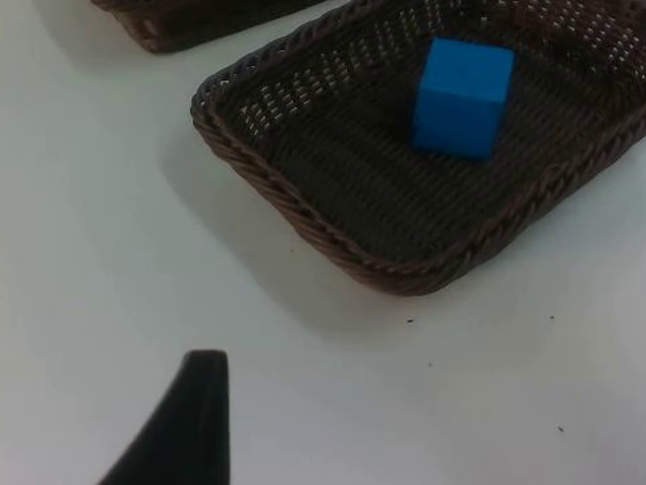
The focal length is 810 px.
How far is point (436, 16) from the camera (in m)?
0.579
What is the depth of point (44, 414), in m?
0.427
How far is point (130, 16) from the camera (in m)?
0.544
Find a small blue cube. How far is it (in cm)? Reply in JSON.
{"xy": [464, 87], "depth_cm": 48.1}
